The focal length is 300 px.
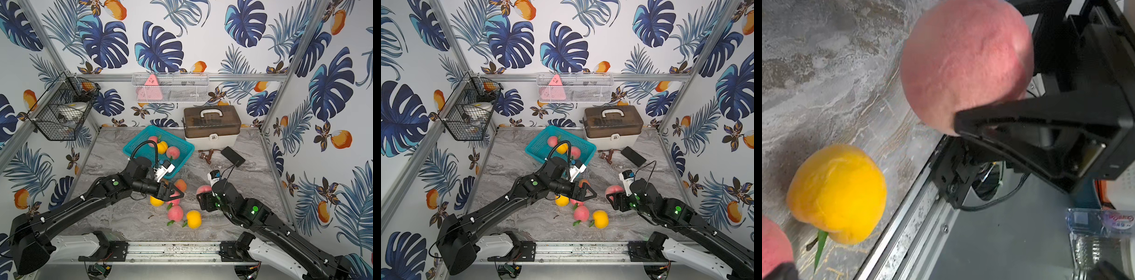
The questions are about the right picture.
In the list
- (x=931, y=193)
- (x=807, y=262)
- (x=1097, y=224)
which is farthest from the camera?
(x=1097, y=224)

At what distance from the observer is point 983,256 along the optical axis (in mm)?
489

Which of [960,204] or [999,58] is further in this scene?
[960,204]

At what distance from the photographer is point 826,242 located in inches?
11.88

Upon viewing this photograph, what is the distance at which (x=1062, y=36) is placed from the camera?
21.9cm

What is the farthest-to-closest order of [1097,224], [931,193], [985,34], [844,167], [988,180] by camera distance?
[1097,224], [988,180], [931,193], [844,167], [985,34]

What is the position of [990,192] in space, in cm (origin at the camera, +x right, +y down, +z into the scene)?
(6.7, 7.6, 50.1)

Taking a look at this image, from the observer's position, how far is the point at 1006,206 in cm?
55.5

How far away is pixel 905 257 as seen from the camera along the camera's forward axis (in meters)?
0.376

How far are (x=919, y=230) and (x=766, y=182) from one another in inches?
7.49

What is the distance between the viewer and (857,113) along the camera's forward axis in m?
0.335

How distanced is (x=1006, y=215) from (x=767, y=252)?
415 millimetres

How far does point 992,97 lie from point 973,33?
0.033 metres

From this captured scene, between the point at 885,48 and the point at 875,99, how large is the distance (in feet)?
0.215

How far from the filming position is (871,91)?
351 mm

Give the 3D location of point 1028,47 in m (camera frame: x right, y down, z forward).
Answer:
(0.044, -0.048, 0.164)

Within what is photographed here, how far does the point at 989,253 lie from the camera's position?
50.1cm

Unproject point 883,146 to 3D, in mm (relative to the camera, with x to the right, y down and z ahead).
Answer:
(-76, 5, 360)

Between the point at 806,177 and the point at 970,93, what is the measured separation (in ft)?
0.519

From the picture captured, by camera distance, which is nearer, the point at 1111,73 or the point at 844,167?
the point at 1111,73

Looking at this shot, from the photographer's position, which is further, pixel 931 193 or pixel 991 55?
pixel 931 193

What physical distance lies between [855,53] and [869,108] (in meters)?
0.060

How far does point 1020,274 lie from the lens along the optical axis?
0.568m
